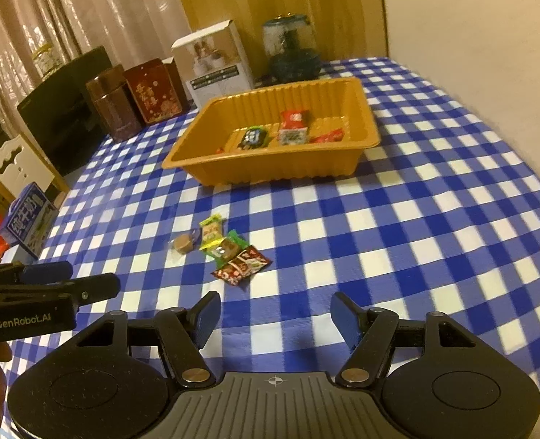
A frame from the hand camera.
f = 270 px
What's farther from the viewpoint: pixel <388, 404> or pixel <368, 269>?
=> Pixel <368, 269>.
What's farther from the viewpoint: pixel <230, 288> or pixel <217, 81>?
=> Pixel <217, 81>.
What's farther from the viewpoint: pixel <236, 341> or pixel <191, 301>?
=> Pixel <191, 301>.
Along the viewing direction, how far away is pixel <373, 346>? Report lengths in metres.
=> 0.067 meters.
